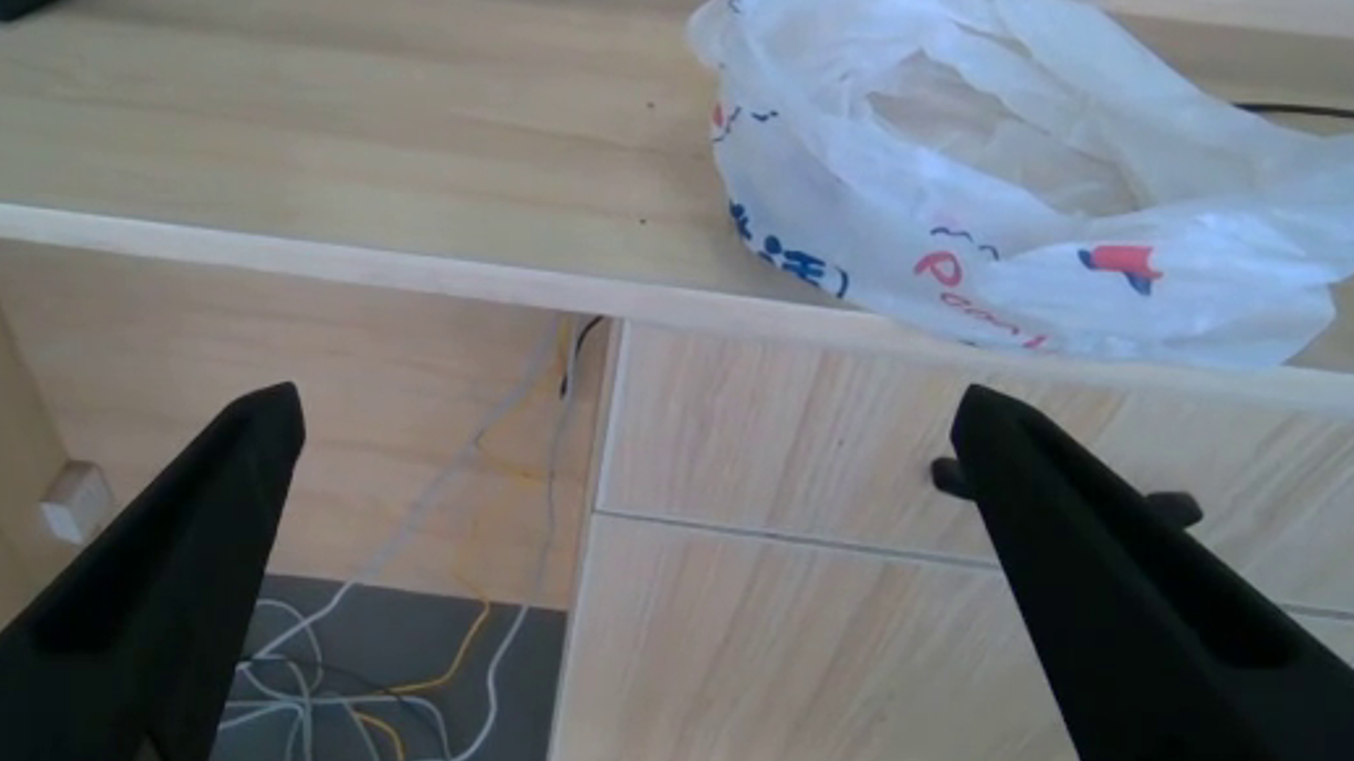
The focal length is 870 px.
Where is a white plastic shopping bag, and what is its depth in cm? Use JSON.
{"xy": [971, 223], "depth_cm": 32.4}
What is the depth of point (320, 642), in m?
1.309
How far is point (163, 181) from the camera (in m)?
0.406
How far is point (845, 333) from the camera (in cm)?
37.8
